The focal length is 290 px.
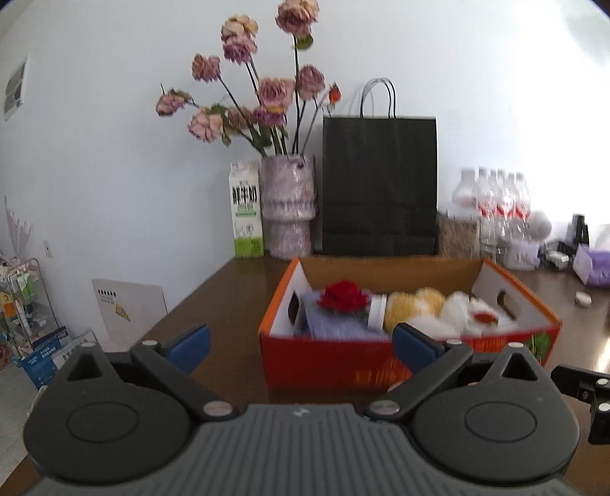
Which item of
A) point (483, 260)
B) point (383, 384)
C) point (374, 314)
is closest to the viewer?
point (383, 384)

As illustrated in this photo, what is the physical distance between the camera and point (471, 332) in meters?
0.271

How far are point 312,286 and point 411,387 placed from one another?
411mm

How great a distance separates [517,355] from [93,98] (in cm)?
125.9

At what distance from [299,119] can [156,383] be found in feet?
1.891

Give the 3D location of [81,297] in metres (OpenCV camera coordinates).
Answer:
(-1.065, 0.202, 1.054)

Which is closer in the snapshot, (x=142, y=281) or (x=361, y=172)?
(x=361, y=172)

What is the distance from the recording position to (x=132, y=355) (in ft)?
0.265

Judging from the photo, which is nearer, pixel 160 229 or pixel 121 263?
pixel 160 229

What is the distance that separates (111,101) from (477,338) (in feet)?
3.835

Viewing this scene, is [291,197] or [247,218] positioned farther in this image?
[247,218]

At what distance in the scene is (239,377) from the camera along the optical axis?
0.973 feet

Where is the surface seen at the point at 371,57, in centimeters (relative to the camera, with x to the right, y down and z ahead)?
(17.8, -50.8, 58.6)

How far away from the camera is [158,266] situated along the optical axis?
0.896 meters

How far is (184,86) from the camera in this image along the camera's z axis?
2.256ft

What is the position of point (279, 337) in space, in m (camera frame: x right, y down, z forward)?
(-0.021, 0.073, 0.247)

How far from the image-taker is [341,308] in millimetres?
317

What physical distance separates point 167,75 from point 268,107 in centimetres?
49.1

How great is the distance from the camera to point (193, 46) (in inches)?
25.16

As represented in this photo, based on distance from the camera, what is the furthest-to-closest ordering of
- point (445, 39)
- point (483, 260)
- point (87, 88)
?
point (87, 88)
point (445, 39)
point (483, 260)

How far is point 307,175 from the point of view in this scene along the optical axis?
62.0 cm

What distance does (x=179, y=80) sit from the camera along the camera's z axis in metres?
0.684

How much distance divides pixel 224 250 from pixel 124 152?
20.00 inches
